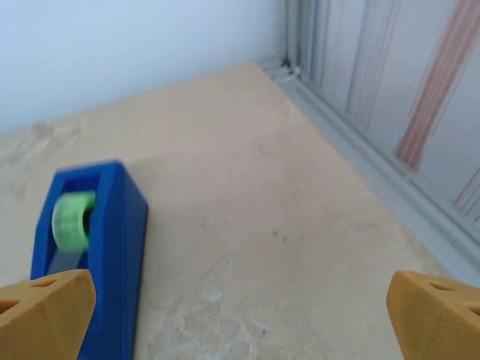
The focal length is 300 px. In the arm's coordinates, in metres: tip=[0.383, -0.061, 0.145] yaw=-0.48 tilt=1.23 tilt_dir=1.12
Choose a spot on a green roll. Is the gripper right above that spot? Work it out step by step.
Green roll: pixel (73, 206)
Going straight down, the gripper lands: below the picture
Gap right in the picture ≈ -0.123 m
Gap up in the picture ≈ 0.086 m
Picture right, in the arm's axes = (cos(yaw), sin(yaw)) = (cos(-0.48), sin(-0.48)) = (0.887, -0.462)
Picture up, in the arm's axes = (-sin(yaw), cos(yaw)) = (0.462, 0.887)
Move = gap right × picture right + gap up × picture up = -0.123 × (0.887, -0.462) + 0.086 × (0.462, 0.887) = (-0.069, 0.133) m
Target = tip + move = (0.383, -0.061) + (-0.069, 0.133) = (0.314, 0.072) m
Distance to move = √((-0.069)² + 0.133²) = 0.150 m
Lined up (within 0.02 m)? 0.150 ≥ 0.02, so no
